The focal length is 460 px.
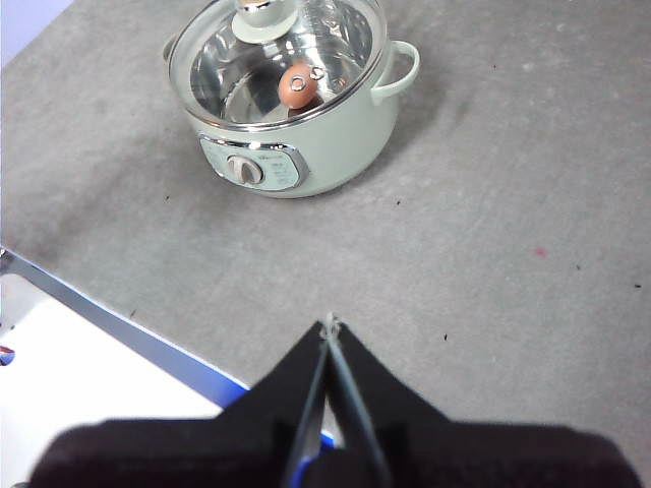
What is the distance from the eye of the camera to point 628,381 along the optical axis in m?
0.395

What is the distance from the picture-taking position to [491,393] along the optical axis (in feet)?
1.350

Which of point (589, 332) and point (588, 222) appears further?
point (588, 222)

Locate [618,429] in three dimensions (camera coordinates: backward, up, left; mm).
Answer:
(-380, -155, -236)

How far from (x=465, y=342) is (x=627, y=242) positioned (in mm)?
189

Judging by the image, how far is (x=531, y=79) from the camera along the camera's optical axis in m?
0.570

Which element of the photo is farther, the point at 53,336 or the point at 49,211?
the point at 49,211

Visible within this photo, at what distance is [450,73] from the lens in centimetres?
60.1

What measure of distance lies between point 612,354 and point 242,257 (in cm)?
38.1

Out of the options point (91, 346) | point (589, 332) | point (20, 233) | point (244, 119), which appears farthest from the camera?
point (20, 233)

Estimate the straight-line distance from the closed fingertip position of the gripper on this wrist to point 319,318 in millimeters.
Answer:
357

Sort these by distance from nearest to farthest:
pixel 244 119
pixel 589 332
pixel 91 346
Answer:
pixel 589 332 < pixel 91 346 < pixel 244 119

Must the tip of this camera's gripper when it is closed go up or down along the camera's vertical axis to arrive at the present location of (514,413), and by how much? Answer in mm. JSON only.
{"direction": "down", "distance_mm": 123}

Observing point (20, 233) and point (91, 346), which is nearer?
point (91, 346)

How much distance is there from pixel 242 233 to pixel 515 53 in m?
0.418

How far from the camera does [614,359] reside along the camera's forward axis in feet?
1.330

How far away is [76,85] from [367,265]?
57.7 centimetres

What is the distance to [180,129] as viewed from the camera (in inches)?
25.45

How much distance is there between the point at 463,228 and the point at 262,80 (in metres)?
0.304

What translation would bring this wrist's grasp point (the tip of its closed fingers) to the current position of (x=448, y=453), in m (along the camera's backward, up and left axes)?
(0.080, 0.001, -0.014)

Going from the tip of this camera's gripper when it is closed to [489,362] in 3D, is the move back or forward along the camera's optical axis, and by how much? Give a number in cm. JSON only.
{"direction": "forward", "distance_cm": 29.1}

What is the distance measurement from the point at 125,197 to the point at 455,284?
432mm

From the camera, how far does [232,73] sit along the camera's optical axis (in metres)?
0.556

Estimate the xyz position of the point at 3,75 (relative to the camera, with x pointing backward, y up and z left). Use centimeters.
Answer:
(-78.9, 28.8, 57.0)

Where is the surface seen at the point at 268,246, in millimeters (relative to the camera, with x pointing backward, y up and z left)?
(-530, -5, 76)

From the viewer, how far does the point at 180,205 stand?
1.907 ft

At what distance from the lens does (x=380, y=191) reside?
0.537 metres
